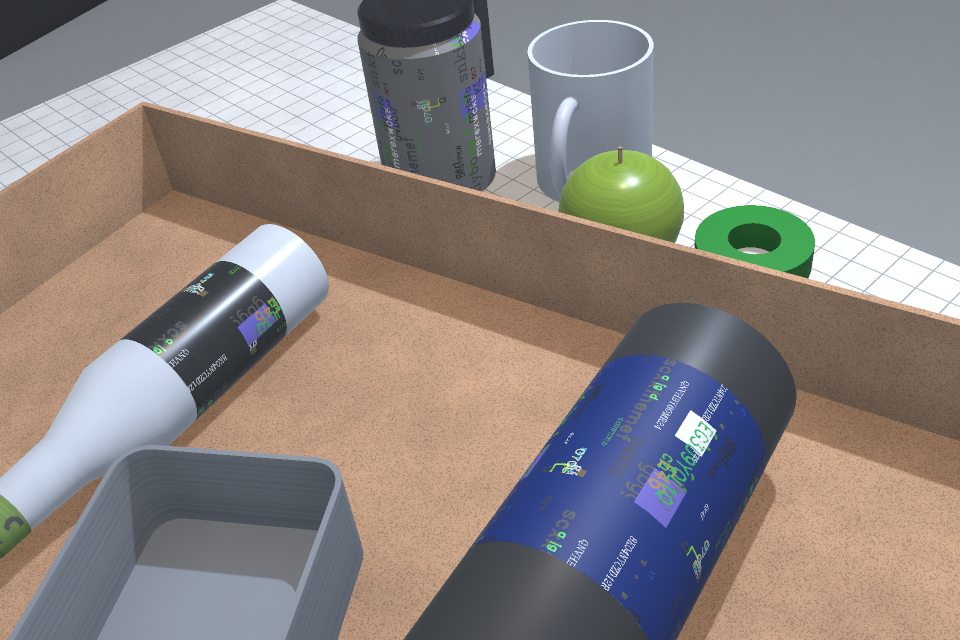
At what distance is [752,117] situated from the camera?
2354mm

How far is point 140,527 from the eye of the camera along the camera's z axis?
49.1 centimetres

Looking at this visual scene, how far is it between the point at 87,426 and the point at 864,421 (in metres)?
0.396

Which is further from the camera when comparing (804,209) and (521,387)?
(804,209)

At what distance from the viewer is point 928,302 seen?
58.2cm

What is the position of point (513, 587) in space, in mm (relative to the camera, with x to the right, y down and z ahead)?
(12, 96, 358)

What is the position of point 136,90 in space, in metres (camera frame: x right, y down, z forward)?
(-0.309, -0.206, 0.896)

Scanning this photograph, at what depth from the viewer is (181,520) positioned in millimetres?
506

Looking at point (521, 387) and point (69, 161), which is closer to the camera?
point (521, 387)

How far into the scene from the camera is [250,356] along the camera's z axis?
1.847 feet

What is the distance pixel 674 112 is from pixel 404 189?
1916mm

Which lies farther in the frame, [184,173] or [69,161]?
[184,173]

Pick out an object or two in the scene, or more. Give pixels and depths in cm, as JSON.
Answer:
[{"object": "bottle", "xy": [166, 371], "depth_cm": 52.1}]

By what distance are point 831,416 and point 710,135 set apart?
1889 millimetres

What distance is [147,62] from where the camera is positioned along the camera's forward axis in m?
0.938

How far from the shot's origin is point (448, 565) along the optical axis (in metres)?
0.473

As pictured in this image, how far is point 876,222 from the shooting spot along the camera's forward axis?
2.004 meters

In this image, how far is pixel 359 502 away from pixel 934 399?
0.955 ft
